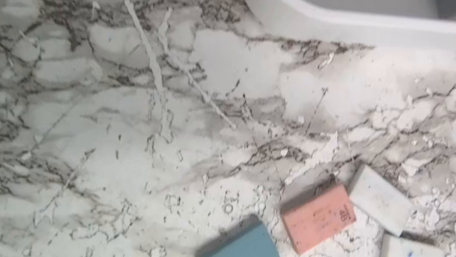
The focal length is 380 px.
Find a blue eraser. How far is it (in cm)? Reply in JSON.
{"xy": [247, 255], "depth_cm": 21.5}
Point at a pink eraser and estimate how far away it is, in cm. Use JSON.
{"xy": [322, 218], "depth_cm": 23.1}
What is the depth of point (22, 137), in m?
0.196
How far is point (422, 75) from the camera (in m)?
0.275
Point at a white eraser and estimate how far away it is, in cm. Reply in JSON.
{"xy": [374, 194], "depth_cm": 24.3}
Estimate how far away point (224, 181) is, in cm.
22.5
